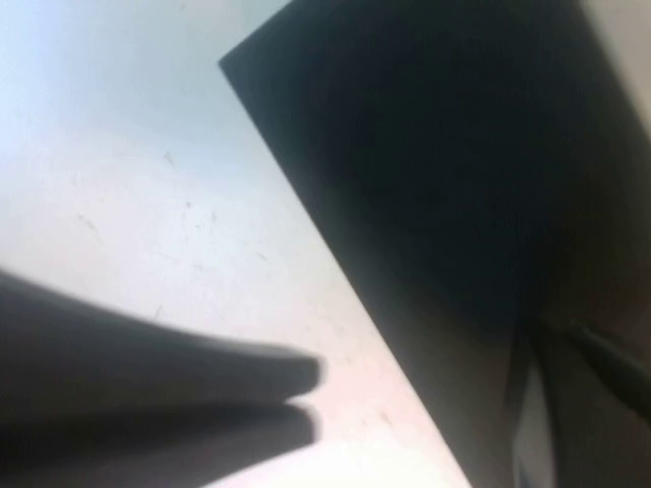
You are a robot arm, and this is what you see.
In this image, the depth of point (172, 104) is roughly 19.5 centimetres.
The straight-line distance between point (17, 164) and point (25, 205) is 1.5 centimetres.
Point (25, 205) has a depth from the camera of 23.1 centimetres.
